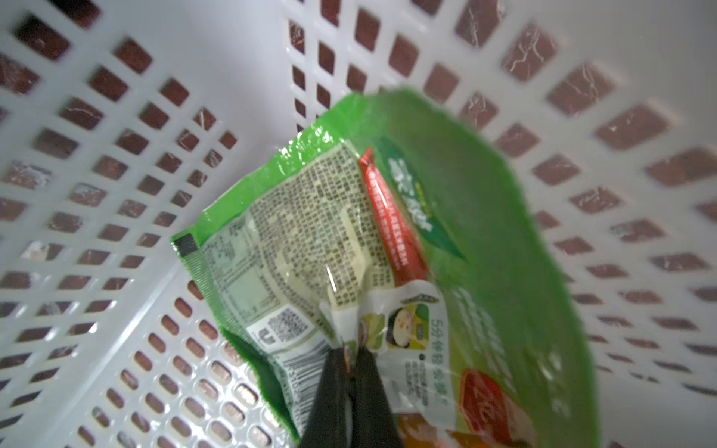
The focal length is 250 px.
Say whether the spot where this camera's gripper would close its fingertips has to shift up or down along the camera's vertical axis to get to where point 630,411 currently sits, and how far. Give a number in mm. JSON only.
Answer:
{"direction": "down", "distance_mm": 20}

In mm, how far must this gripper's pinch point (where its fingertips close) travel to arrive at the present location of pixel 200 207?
94

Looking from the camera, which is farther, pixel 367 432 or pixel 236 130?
pixel 236 130

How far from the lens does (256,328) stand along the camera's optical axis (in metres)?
0.094

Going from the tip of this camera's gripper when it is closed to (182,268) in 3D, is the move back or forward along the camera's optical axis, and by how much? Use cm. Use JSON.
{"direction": "forward", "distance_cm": 2.5}

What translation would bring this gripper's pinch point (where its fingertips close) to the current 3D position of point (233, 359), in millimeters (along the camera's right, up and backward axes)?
(-56, -10, -22)

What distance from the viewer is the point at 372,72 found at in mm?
66

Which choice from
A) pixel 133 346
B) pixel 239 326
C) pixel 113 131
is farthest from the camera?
pixel 133 346

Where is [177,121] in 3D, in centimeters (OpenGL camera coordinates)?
(-6.3, 3.3, -9.0)

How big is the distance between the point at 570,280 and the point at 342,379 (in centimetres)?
7.6

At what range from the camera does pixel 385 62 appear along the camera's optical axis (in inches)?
2.41

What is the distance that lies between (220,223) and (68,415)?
113 mm

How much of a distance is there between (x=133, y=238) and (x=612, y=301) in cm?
16.5

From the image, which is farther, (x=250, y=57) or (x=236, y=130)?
(x=236, y=130)

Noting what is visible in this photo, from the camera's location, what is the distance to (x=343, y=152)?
0.081 meters

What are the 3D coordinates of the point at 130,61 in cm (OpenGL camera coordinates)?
(-6.3, 4.2, -7.1)

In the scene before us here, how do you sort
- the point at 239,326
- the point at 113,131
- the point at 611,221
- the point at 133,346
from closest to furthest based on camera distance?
the point at 611,221 < the point at 113,131 < the point at 239,326 < the point at 133,346

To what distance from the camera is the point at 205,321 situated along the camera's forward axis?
0.119 meters

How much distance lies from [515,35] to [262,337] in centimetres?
10.6

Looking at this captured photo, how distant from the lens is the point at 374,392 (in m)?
0.071

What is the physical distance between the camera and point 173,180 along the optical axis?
0.330 feet

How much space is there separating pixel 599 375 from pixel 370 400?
10.5 centimetres

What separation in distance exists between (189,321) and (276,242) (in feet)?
0.230

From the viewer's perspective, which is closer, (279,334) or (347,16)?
(347,16)

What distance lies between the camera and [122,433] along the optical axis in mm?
114

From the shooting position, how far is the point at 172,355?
117 mm

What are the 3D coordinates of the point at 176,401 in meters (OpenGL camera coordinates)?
(-0.081, -0.078, -0.116)
